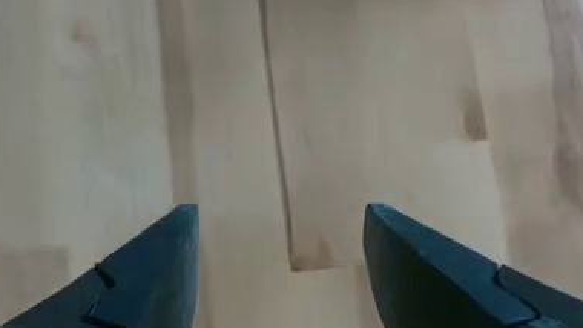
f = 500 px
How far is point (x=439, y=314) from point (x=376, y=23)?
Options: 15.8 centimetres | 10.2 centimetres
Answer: 15.8 centimetres
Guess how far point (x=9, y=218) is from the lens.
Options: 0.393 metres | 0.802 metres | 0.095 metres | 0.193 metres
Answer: 0.193 metres
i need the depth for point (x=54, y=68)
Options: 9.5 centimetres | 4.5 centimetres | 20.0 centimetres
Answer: 20.0 centimetres
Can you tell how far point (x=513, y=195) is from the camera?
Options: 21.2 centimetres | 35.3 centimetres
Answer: 21.2 centimetres
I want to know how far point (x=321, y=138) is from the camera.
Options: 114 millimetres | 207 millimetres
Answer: 207 millimetres
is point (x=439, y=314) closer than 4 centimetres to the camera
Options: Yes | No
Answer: No
